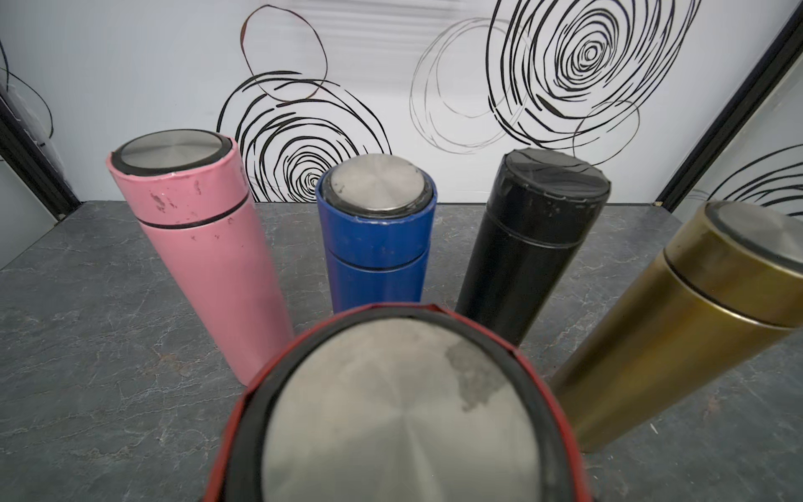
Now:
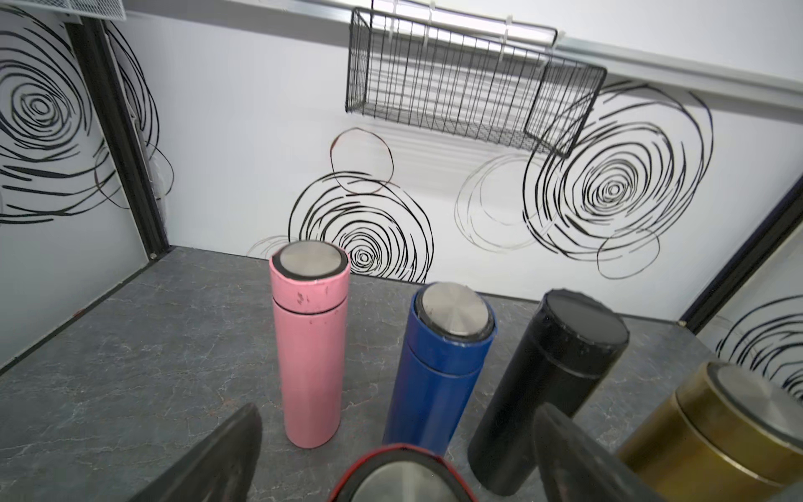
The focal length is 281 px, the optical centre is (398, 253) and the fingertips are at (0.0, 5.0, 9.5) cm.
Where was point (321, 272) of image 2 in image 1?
[183, 163]
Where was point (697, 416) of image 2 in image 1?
[692, 269]
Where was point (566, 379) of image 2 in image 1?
[534, 258]
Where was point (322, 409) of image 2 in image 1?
[264, 343]
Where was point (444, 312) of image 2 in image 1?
[362, 188]
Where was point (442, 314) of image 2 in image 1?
[359, 190]
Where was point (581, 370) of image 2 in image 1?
[551, 241]
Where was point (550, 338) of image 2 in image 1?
[513, 209]
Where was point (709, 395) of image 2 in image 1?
[709, 238]
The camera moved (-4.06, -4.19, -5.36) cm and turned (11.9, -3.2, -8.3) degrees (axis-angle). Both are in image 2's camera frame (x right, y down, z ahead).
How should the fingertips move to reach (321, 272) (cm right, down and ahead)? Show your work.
Match in image 1: (183, 163)
Lens distortion: small
Corrected for the turn = (183, 163) rotated by (-11.9, 3.2, 8.3) degrees = (227, 200)
Shift in x = 227 − 321 = -94 px
Pixels from centre = 227 − 398 = -171 px
Depth = (focal length × move right − pixels from centre × move ahead) ÷ shift = (281 × (-4.06) − (-171) × (-5.36)) ÷ (-94) = (-1140.86 − 916.56) ÷ (-94) = -2057.42 ÷ (-94) = 21.9 cm
Right of the camera = (x − centre x) × depth ÷ focal length = (321 − 398) × 21.9 ÷ 281 = -6.0 cm
Down from the camera = (y − centre y) × depth ÷ focal length = (272 − 253) × 21.9 ÷ 281 = 1.5 cm
From the fingertips = (right, down, depth) − fingertips = (-6.0, 1.5, 21.9) − (0.0, 5.0, 9.5) = (-6.0, -3.5, 12.4) cm
Between the fingers? no
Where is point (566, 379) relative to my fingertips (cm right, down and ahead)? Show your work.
Match in image 1: (534, 258)
Lens distortion: small, but non-square pixels can throw off triangulation
Estimated depth ≈ 21.6 cm
Right of the camera ≈ 12.9 cm
Down from the camera ≈ 9.0 cm
From the fingertips = (right, down, depth) − fingertips = (12.9, 9.0, 21.6) − (0.0, 5.0, 9.5) = (12.9, 4.0, 12.1) cm
Between the fingers? no
